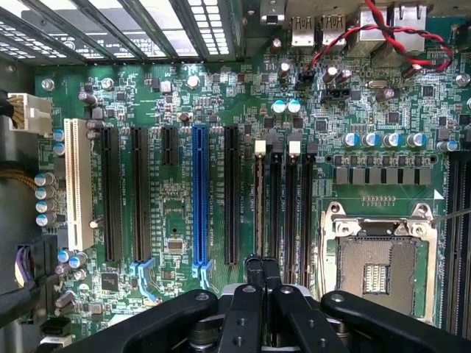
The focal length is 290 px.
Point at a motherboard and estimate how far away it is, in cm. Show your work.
Pixel: (190, 168)
Opposite edges: (37, 192), (448, 175)
Apparent size = sqrt((448 - 37)^2 + (192 - 175)^2) = 411 px
True size: about 27.1 cm
Depth = focal length * true size / apparent size = 290 * 27.1 / 411 = 19.1 cm
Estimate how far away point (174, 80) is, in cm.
19.1
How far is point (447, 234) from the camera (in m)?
0.186
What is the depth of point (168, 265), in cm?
20.0
